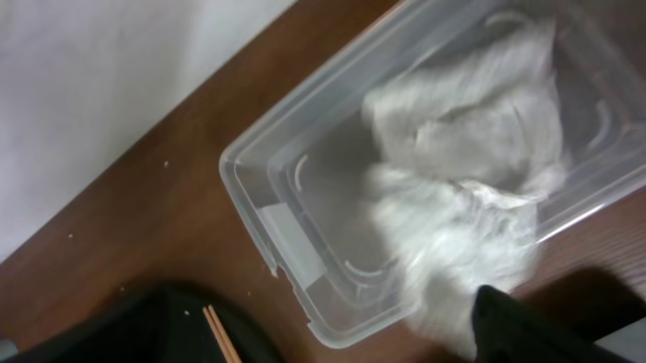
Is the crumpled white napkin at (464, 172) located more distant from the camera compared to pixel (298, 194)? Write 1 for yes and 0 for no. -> 0
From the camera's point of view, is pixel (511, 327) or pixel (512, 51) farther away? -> pixel (512, 51)
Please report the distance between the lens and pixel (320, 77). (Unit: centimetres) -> 26.0
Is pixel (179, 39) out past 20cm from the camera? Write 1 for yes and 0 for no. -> 1
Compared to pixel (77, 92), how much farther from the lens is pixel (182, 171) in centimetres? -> 10.6
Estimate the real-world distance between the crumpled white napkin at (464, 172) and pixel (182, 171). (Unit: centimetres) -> 33.7
